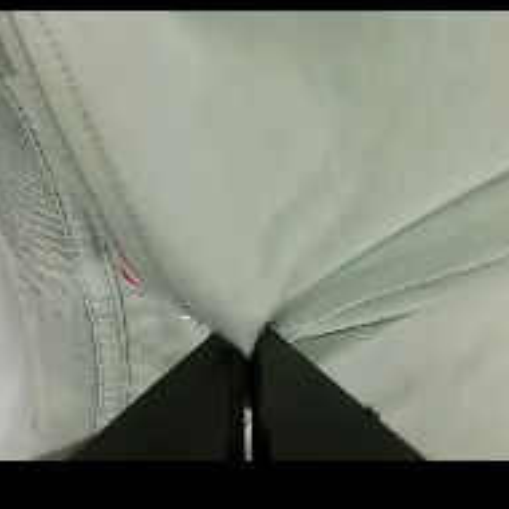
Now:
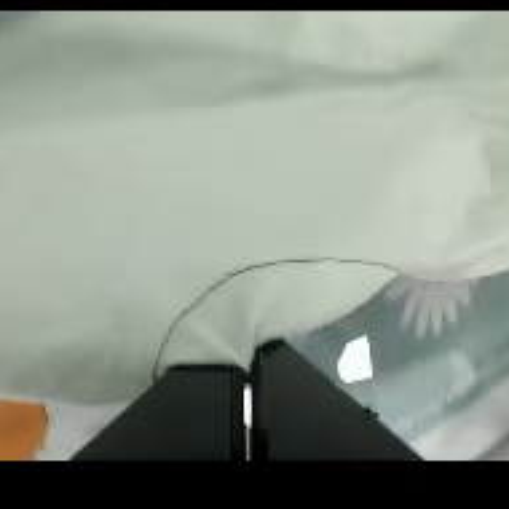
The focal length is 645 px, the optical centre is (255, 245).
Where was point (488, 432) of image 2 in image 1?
out of view
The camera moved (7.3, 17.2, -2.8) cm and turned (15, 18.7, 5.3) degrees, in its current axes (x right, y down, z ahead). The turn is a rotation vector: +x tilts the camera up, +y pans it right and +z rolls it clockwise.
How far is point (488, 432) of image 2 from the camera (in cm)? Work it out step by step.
In image 1: out of view, so can't triangulate
Depth ≈ 52.7 cm
